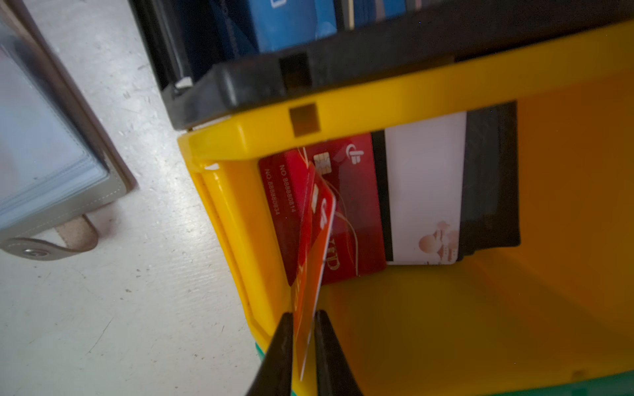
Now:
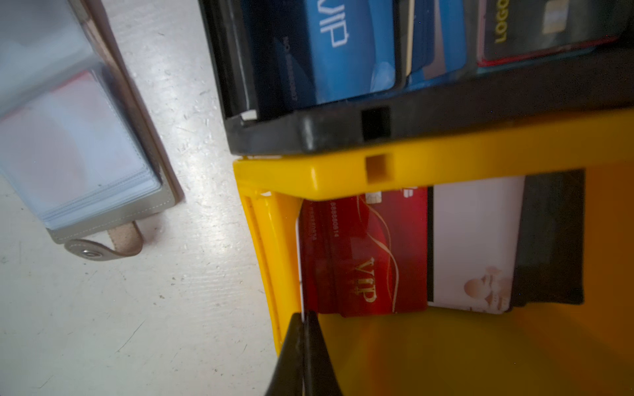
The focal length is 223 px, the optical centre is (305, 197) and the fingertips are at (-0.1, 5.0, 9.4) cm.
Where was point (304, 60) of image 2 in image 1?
[245, 23]
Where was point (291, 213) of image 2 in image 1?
[245, 186]
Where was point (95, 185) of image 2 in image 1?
[30, 178]
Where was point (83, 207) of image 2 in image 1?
[21, 205]
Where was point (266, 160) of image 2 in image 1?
[203, 129]
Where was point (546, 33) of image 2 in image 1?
out of view
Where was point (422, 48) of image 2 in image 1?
[363, 3]
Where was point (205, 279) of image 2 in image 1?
[172, 266]
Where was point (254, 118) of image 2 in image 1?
[189, 85]
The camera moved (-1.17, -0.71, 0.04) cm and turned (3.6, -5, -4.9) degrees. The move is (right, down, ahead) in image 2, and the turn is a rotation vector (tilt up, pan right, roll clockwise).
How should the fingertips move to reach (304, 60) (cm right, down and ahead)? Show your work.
Same point in image 1: (245, 23)
Lens distortion: small
With the camera's turn undone = (245, 23) rotated by (-3.6, 5, 4.9) degrees = (281, 44)
Parallax in x = 281 - 304 = -23 px
Pixels from centre = 281 - 305 = -24 px
Depth = (focal length * move right - pixels from centre * move ahead) / parallax = (223 * (-1.17) - (-24) * 0.04) / (-23) = (-260.91 - (-0.96)) / (-23) = -259.95 / (-23) = 11.3 cm
Right of the camera ≈ 0.0 cm
Down from the camera ≈ -6.6 cm
From the fingertips = (right, down, depth) - fingertips = (0.0, -6.6, 11.3) - (-0.1, 5.0, 9.4) = (0.1, -11.6, 1.9) cm
Is that point where the fingertips would close? no
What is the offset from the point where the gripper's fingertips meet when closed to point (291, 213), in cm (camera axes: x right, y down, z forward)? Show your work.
Same point in image 1: (245, 186)
Lens distortion: small
With the camera's turn undone = (245, 186) rotated by (-3.6, 5, 4.9) degrees = (266, 196)
Parallax in x = 266 - 291 = -25 px
Pixels from centre = 266 - 305 = -39 px
Depth = (focal length * move right - pixels from centre * move ahead) / parallax = (223 * (-1.17) - (-39) * 0.04) / (-25) = (-260.91 - (-1.56)) / (-25) = -259.35 / (-25) = 10.4 cm
Right of the camera = (x - centre x) * depth / focal length = (291 - 305) * 10.4 / 223 = -0.7 cm
Down from the camera = (y - centre y) * depth / focal length = (213 - 197) * 10.4 / 223 = 0.7 cm
From the fingertips = (right, down, depth) - fingertips = (-0.7, 0.7, 10.4) - (-0.1, 5.0, 9.4) = (-0.6, -4.3, 1.0) cm
Is that point where the fingertips would close? no
